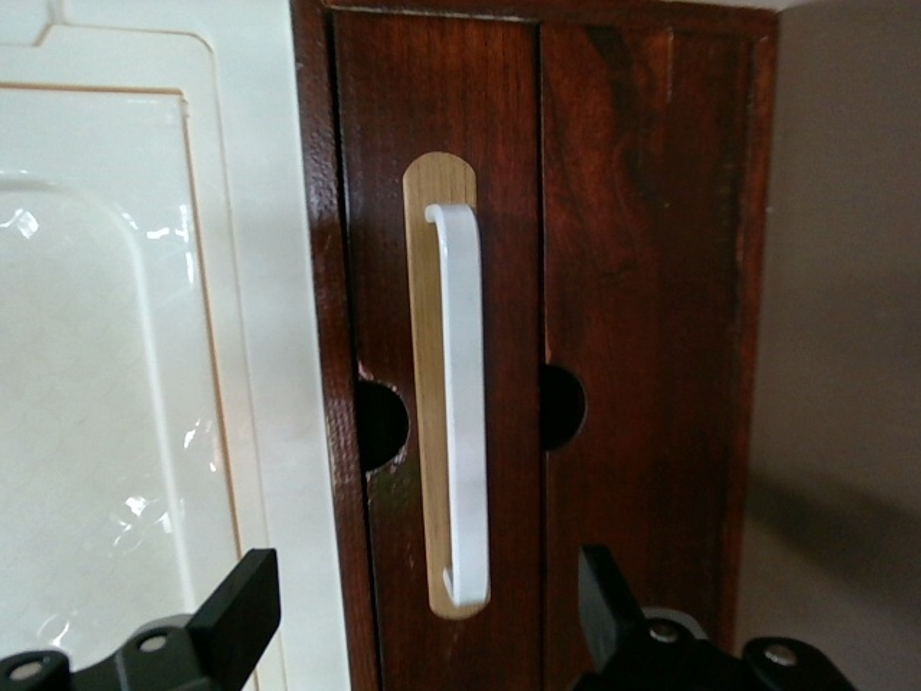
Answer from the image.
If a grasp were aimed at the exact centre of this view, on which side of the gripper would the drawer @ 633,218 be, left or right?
Right

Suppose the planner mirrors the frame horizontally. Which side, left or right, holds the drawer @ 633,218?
Left

